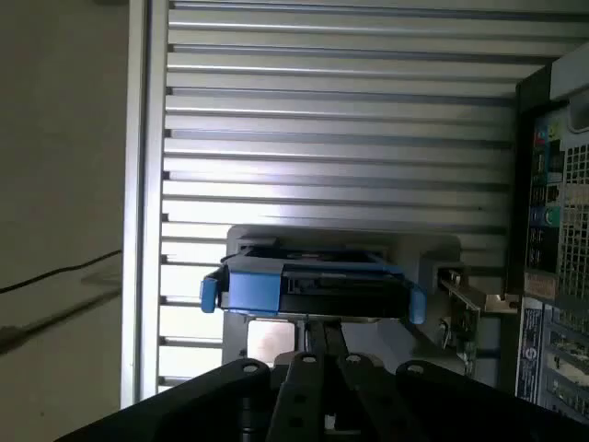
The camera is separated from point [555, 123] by 287 mm.
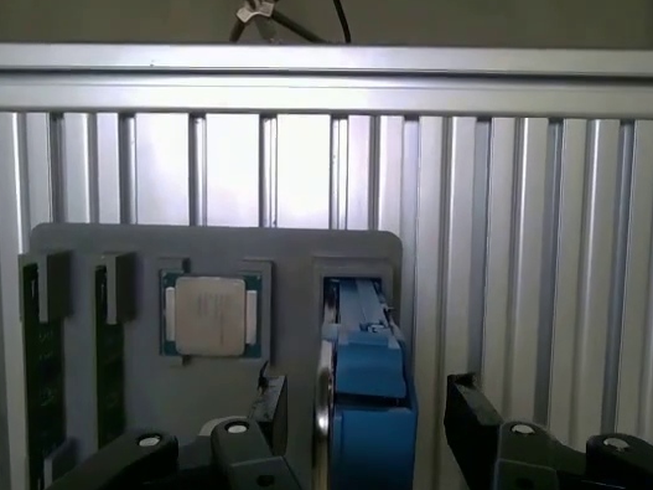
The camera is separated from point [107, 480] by 81 mm.
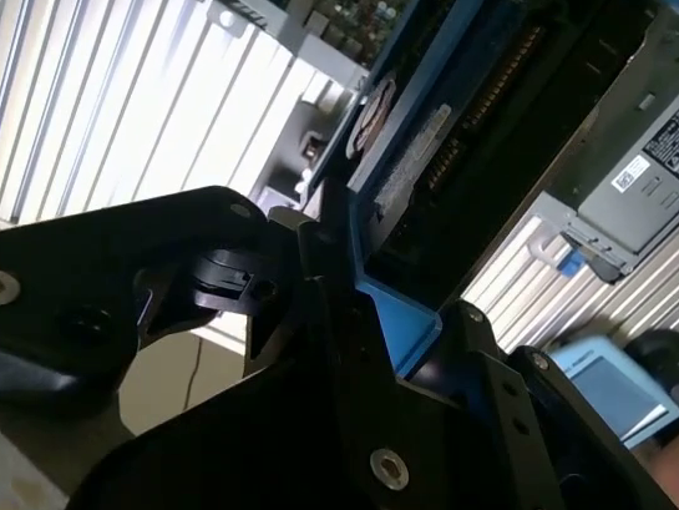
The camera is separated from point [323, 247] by 109 mm.
